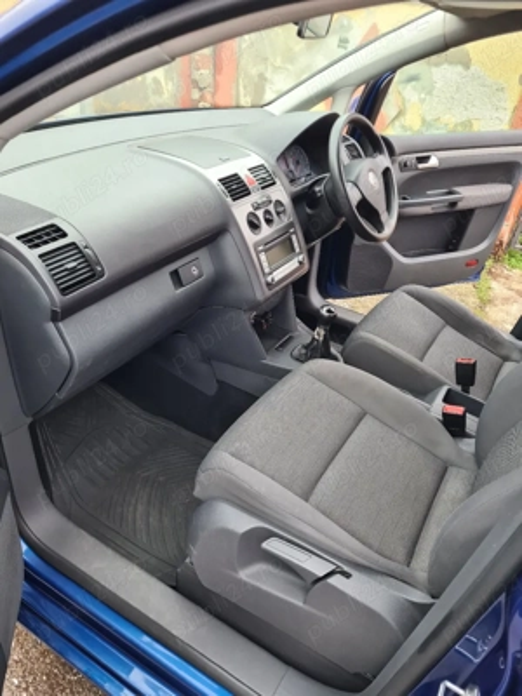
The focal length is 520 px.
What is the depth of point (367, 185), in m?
1.485
